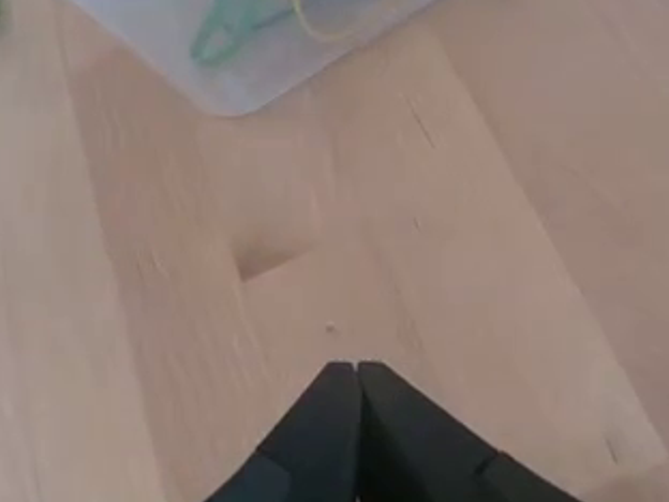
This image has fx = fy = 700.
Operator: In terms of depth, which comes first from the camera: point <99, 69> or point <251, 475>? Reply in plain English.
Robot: I'd say point <251, 475>.
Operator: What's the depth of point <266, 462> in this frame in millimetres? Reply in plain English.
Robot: 72 millimetres from the camera.
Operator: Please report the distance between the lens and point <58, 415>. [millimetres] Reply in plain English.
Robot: It's about 238 millimetres away.
